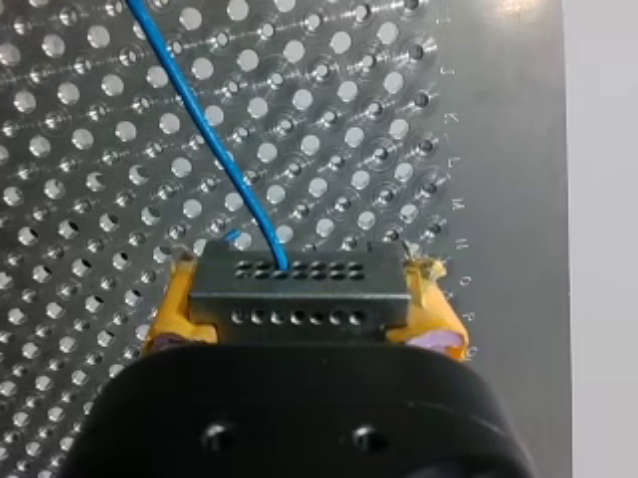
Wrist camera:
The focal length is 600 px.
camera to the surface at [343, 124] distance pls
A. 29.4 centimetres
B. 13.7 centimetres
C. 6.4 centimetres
A

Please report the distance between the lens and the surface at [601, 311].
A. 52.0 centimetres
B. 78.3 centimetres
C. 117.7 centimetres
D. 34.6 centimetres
D

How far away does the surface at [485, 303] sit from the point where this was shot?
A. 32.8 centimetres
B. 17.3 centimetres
A

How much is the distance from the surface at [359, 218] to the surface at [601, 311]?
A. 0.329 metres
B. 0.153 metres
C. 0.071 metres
B

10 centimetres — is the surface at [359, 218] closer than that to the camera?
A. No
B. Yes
A

